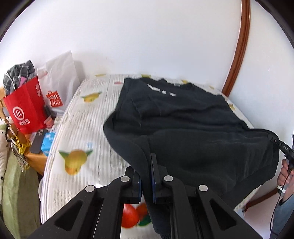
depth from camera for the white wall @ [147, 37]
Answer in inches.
17.2in
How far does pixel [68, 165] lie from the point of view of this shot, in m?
0.193m
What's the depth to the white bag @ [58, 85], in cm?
38.7cm
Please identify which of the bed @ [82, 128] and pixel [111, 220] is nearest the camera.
Pixel [111, 220]
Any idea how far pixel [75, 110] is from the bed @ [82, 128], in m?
0.092m
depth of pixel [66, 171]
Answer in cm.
18.1cm
